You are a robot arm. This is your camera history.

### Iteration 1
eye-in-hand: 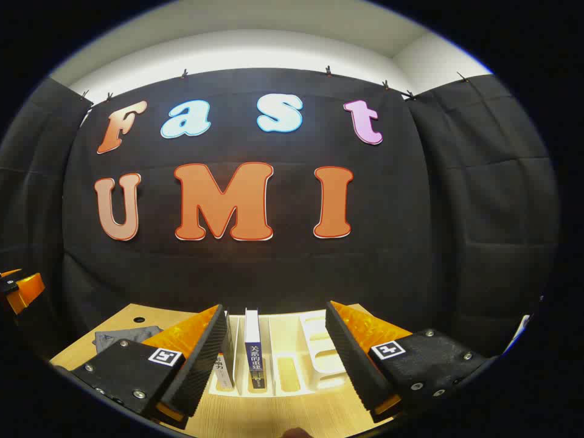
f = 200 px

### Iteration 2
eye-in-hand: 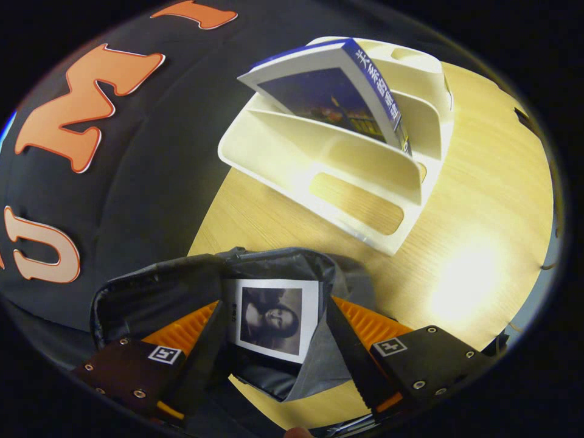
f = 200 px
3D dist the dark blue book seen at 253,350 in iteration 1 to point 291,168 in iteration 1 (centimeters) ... 73.6
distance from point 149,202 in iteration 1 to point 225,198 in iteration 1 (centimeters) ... 34.0
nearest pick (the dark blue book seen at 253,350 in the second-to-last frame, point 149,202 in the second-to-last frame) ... dark blue book seen at 253,350 in the second-to-last frame
